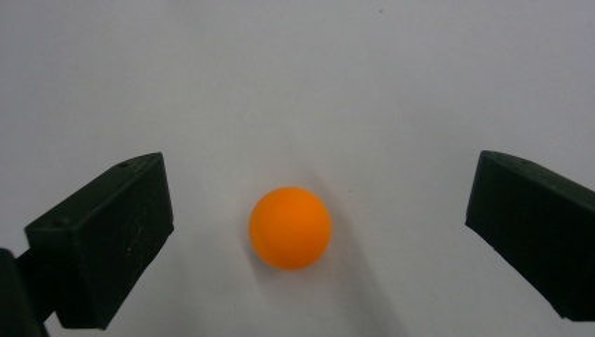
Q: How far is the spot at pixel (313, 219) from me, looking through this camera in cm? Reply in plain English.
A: Close to 14.3 centimetres.
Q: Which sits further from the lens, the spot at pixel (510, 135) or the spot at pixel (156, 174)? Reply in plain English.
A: I'd go with the spot at pixel (510, 135).
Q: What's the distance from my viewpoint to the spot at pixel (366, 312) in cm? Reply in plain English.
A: 15.4 centimetres or so.
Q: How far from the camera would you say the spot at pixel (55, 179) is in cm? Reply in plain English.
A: I'd estimate 18.1 centimetres.
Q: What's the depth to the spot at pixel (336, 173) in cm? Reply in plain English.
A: 18.4 centimetres, roughly.
